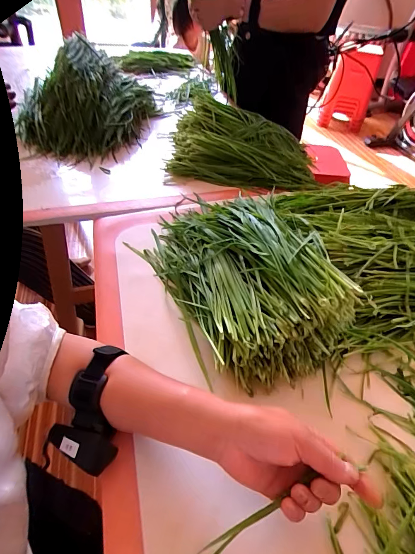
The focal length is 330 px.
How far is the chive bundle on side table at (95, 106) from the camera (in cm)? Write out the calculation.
Edges: (104, 51), (29, 151)
Real span ≈ 29.5 cm
Span in the image = √((104 - 29)² + (151 - 51)²) = 125 px
Depth = focal length × real span / span in the image = 330 × 29.5 / 125 = 77.9 cm
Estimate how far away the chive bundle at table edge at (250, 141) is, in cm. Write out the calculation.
Edges: (172, 135), (312, 161)
Real span ≈ 31.6 cm
Span in the image = √((312 - 172)² + (161 - 135)²) = 142 px
Depth = focal length × real span / span in the image = 330 × 31.6 / 142 = 73.4 cm
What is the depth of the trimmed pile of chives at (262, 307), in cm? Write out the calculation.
Edges: (201, 203), (300, 378)
Real span ≈ 27.9 cm
Span in the image = √((300 - 201)² + (378 - 203)²) = 201 px
Depth = focal length × real span / span in the image = 330 × 27.9 / 201 = 45.8 cm
